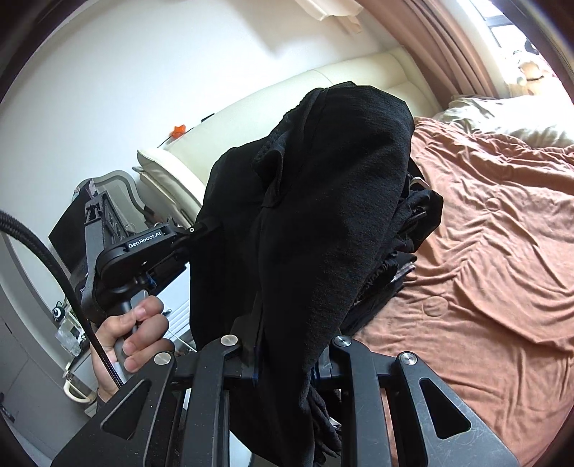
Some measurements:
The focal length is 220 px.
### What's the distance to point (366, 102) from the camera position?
0.094 m or so.

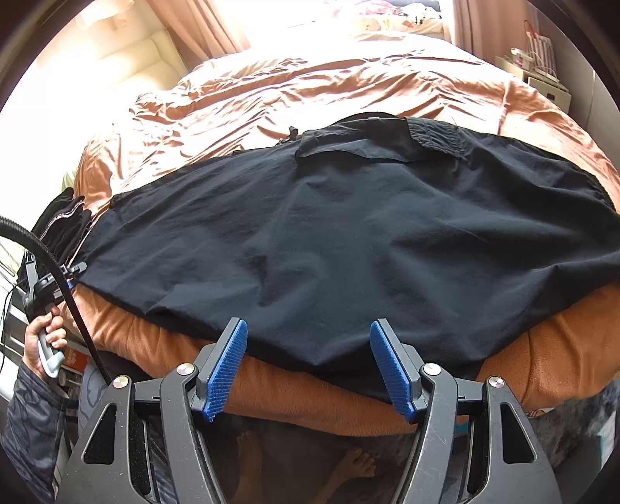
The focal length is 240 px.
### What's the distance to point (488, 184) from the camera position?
0.179 m or so.

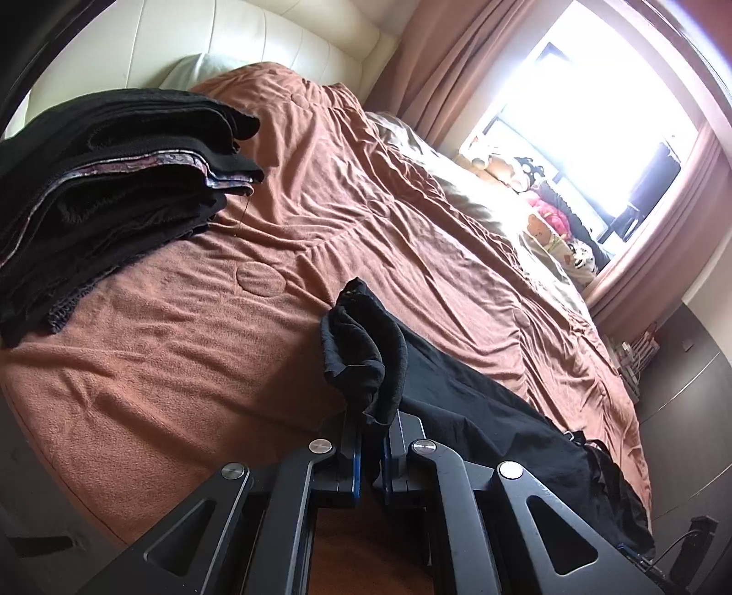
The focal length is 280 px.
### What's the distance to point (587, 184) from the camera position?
1.686 m or so.

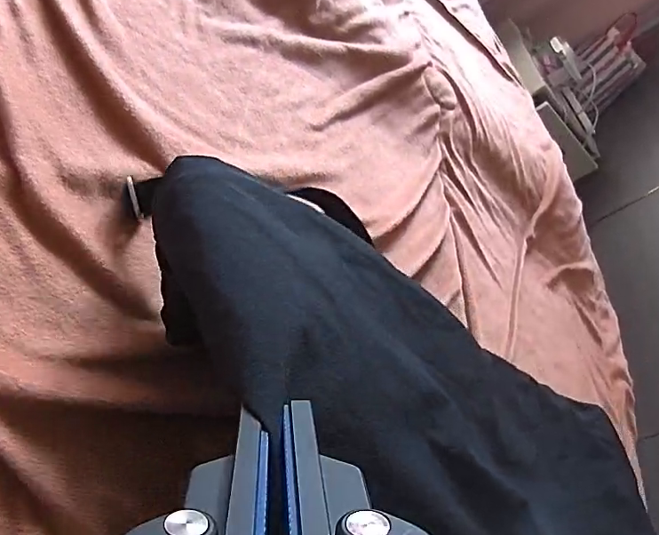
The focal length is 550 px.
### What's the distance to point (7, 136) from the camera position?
0.202 m or so.

